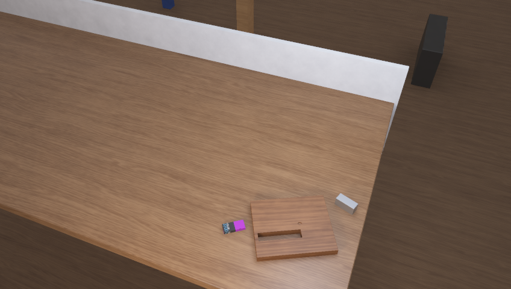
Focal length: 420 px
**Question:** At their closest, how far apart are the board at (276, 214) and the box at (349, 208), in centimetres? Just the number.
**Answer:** 2.7

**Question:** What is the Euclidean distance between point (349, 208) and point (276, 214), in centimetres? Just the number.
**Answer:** 18.2

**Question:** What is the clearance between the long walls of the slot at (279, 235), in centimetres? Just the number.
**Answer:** 2.3

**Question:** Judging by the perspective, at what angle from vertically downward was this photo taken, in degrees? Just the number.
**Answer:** 45

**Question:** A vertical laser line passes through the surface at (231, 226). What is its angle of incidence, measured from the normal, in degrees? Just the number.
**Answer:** 0

